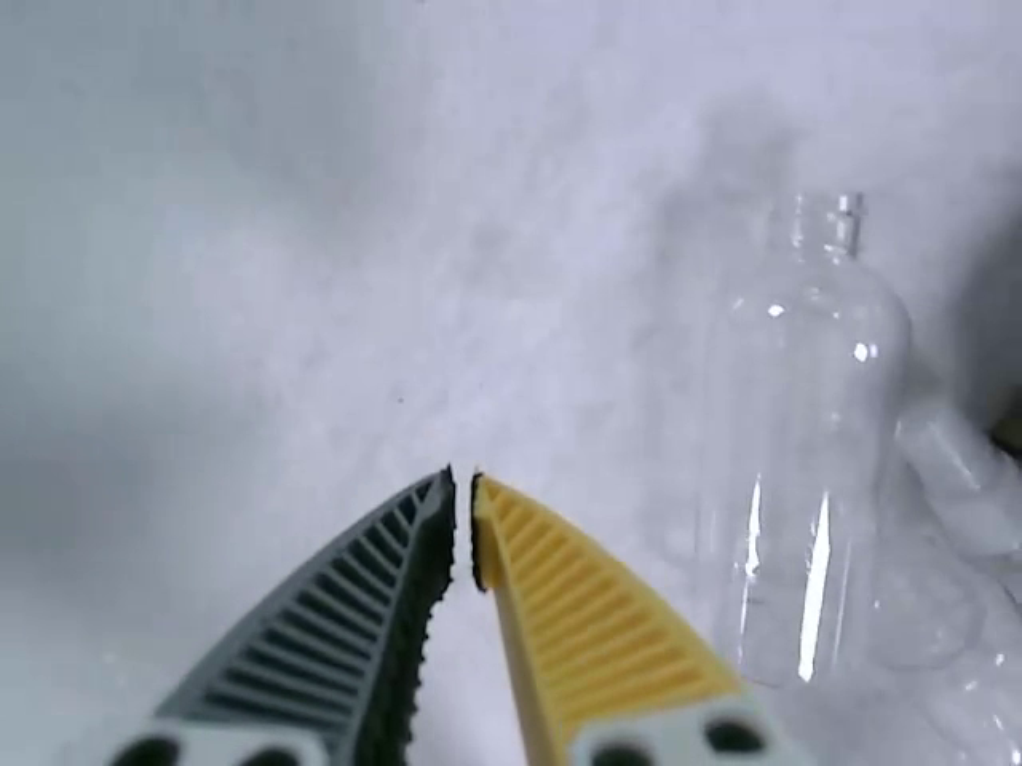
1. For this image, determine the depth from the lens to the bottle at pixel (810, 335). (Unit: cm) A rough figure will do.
18 cm
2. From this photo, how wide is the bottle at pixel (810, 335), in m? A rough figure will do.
0.05 m
